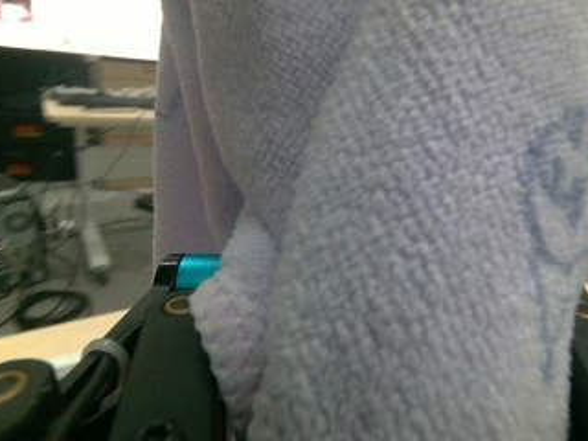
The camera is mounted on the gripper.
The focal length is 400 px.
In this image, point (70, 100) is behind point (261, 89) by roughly 1335 millimeters.
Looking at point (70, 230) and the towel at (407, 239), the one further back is point (70, 230).
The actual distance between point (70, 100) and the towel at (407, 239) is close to 1616 millimeters.
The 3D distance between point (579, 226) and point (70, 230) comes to 2052 millimeters.
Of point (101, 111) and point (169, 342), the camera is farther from point (101, 111).
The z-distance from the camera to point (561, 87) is 56 millimeters.
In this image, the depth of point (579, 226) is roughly 57 millimeters.
